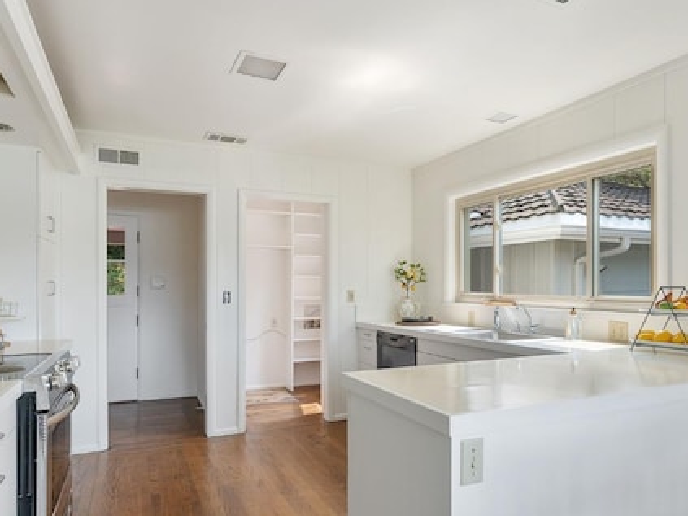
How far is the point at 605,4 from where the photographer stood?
2.15m

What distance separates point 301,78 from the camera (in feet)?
9.60

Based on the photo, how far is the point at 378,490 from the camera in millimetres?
1519

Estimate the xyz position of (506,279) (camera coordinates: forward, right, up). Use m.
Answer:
(4.04, 1.31, -0.18)

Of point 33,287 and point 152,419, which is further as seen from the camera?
point 152,419

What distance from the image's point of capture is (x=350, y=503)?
5.56 ft

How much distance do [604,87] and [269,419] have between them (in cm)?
373

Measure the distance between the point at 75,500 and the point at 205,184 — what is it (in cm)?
249

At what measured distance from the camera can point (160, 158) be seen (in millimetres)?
4078

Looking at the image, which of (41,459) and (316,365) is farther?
(316,365)

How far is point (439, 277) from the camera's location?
15.2 ft

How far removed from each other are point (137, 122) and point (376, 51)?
6.55 ft

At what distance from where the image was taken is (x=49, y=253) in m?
3.43

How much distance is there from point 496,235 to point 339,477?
227cm

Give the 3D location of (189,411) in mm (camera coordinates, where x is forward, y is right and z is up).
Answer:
(4902, -1557, -1545)

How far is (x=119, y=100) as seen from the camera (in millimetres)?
3241

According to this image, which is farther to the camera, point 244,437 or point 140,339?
point 140,339

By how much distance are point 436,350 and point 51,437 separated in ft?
8.12

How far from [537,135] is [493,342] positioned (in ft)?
5.04

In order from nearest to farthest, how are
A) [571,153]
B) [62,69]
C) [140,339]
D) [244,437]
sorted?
1. [62,69]
2. [571,153]
3. [244,437]
4. [140,339]

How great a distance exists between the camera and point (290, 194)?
177 inches

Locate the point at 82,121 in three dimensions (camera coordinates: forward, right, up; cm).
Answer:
(365, -189, 98)

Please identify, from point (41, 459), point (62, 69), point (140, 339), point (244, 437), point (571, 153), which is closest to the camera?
point (41, 459)
